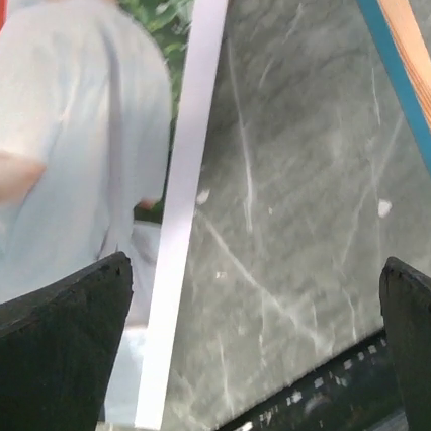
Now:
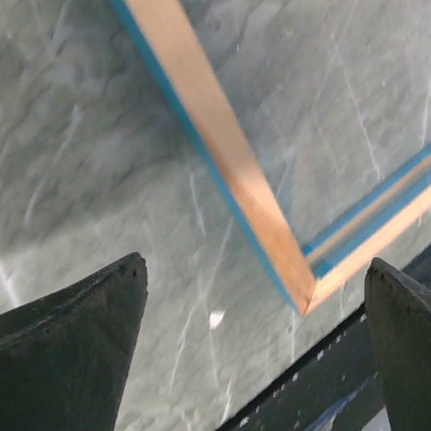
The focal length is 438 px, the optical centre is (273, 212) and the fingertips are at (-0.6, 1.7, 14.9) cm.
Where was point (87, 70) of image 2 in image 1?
out of view
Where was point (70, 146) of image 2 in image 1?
[293, 32]
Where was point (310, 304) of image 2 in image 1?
out of view
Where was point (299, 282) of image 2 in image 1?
out of view
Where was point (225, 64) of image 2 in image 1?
out of view
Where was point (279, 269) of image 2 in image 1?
out of view
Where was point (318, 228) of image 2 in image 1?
out of view
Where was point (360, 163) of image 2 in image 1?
out of view
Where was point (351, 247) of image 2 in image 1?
out of view
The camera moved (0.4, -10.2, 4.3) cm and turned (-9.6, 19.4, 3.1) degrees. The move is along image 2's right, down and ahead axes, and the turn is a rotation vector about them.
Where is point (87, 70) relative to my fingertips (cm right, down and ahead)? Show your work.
In image 1: out of view, so can't triangulate
Depth ≈ 14.4 cm
Right of the camera = (x - centre x) × depth / focal length = (87 - 273) × 14.4 / 438 = -6.1 cm
Down from the camera = (y - centre y) × depth / focal length = (70 - 212) × 14.4 / 438 = -4.7 cm
Offset = (right, down, depth) - fingertips = (-6.1, -4.7, 14.4) - (-0.6, 1.7, 14.9) = (-5.5, -6.4, -0.5) cm
Between the fingers? no
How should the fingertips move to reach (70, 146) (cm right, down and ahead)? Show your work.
In image 1: (293, 32)
Lens distortion: small
With the camera's turn undone = (293, 32) rotated by (9.6, -19.4, -3.1) degrees = (122, -70)
Disparity in y = -70 - 146 = -216 px
Pixels from centre = -70 - 212 = -282 px
Depth = (focal length × move down - pixels from centre × move ahead) / disparity = (438 × (-10.2) - (-282) × 4.3) / (-216) = (-4467.6 - (-1212.6)) / (-216) = -3255 / (-216) = 15.1 cm
Right of the camera = (x - centre x) × depth / focal length = (70 - 273) × 15.1 / 438 = -7.0 cm
Down from the camera = (y - centre y) × depth / focal length = (146 - 212) × 15.1 / 438 = -2.3 cm
Offset = (right, down, depth) - fingertips = (-7.0, -2.3, 15.1) - (-0.6, 1.7, 14.9) = (-6.4, -4.0, 0.2) cm
Between the fingers? no
